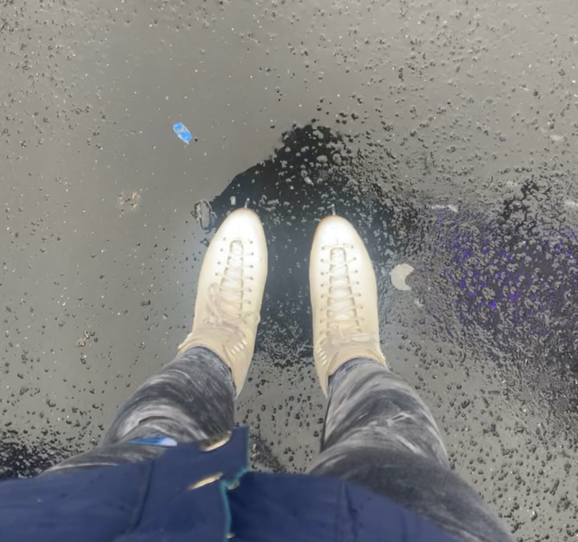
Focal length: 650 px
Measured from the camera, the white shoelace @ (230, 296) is 83.8 cm away.
